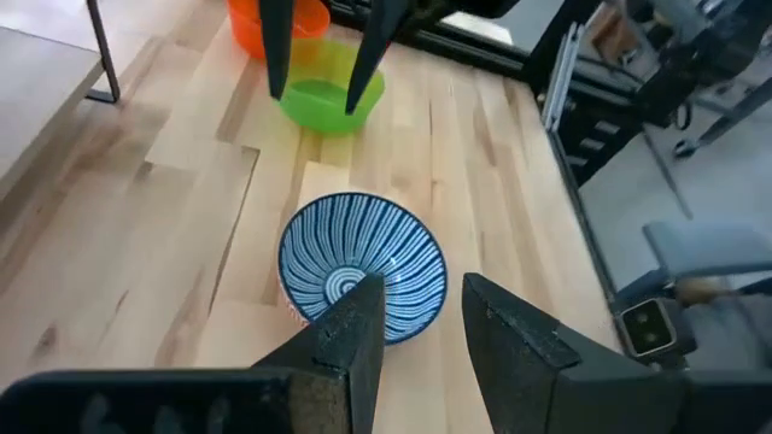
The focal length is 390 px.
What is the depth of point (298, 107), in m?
0.395
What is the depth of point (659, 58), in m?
0.629
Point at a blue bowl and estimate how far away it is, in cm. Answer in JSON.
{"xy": [352, 235], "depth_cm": 31.3}
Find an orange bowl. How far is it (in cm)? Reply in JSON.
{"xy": [315, 23], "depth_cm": 47.7}
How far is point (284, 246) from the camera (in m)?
0.260
